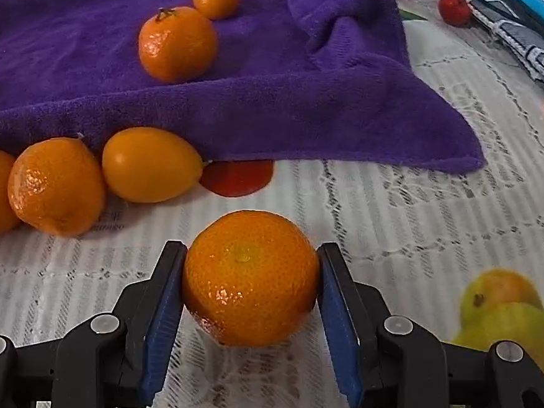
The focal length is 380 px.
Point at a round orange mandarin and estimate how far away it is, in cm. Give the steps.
Pixel: (249, 276)
Edge pixels: (182, 279), (319, 279)
Apparent span = 319 - 182 = 137 px
Real span ~ 3.8 cm
Depth = focal length * real span / apparent span = 380 * 3.8 / 137 = 10.5 cm
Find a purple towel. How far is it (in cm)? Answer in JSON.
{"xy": [71, 50], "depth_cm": 25.1}
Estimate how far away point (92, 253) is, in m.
0.146
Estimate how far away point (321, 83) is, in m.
0.150
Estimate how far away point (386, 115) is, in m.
0.157
